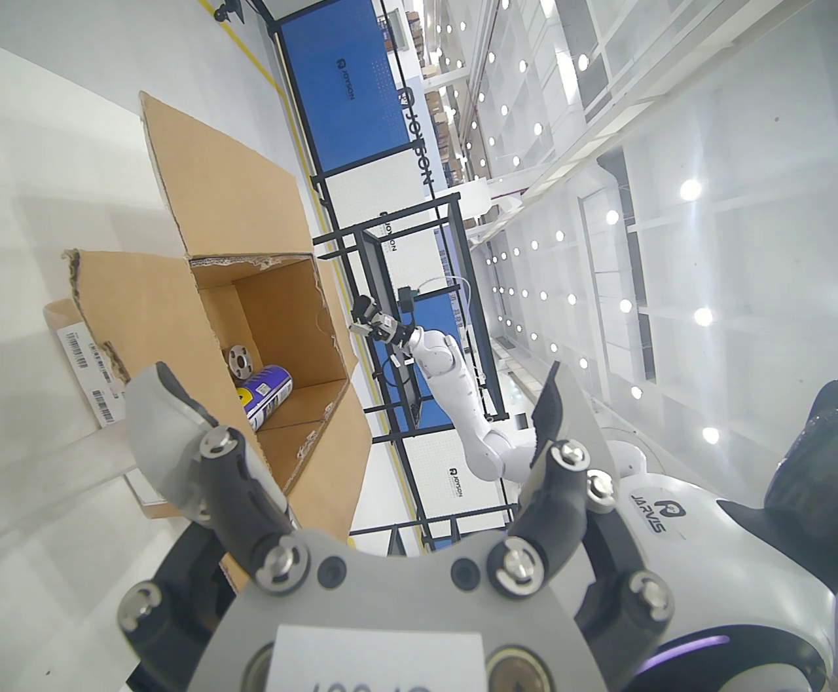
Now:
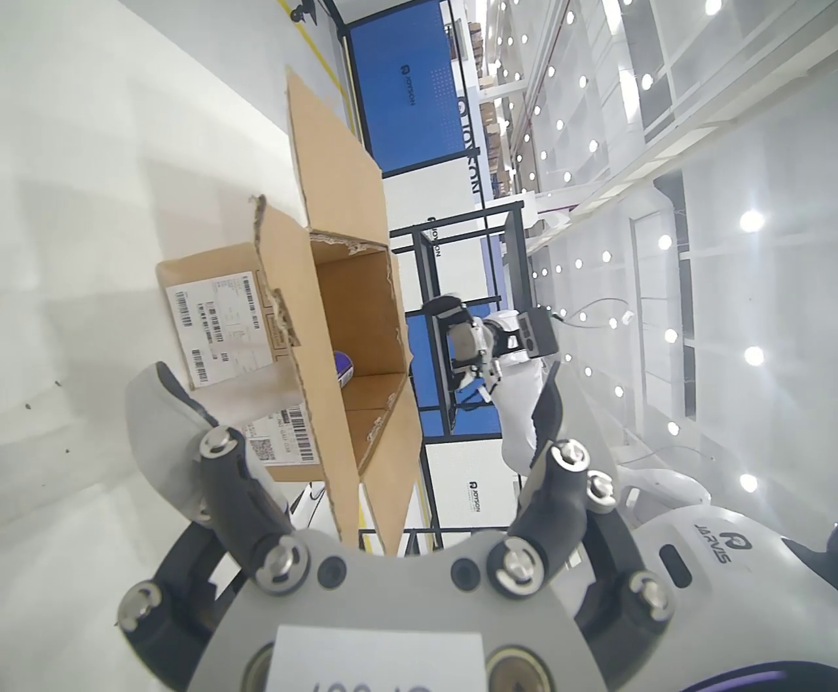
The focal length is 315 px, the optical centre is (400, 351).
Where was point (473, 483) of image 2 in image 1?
[452, 470]
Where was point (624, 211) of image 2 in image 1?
[572, 190]
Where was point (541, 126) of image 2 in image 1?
[486, 112]
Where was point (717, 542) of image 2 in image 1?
[652, 511]
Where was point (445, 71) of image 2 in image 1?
[382, 63]
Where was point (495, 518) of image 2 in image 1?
[477, 501]
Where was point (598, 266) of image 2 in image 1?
[553, 246]
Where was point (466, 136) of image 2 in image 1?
[413, 127]
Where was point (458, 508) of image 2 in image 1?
[442, 495]
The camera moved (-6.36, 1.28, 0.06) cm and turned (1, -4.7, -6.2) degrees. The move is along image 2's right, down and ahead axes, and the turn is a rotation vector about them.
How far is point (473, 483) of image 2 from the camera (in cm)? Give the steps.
Same point in image 1: (452, 470)
Lens distortion: small
Corrected for the turn = (452, 470) rotated by (-1, 4.7, 6.2) degrees = (466, 485)
Disparity in x = 466 − 473 = -7 px, too small to triangulate
Depth by eye ≈ 346.2 cm
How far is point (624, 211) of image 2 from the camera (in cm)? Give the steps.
Same point in image 1: (572, 190)
Lens distortion: too large to triangulate
Depth by eye ≈ 470.8 cm
